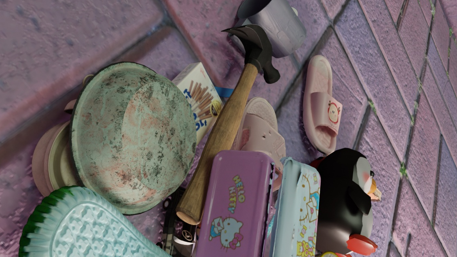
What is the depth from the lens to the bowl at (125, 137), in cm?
37.7
